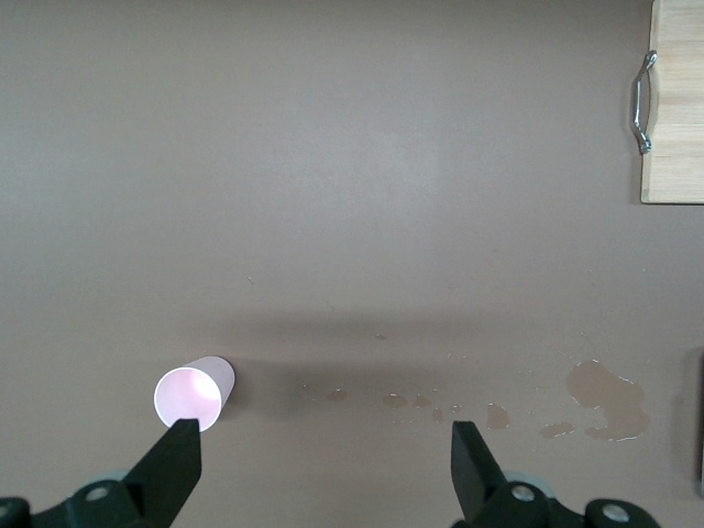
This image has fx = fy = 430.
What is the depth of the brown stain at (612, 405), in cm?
57.5
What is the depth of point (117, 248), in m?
0.54
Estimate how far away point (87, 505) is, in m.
0.10
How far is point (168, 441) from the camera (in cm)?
13.1
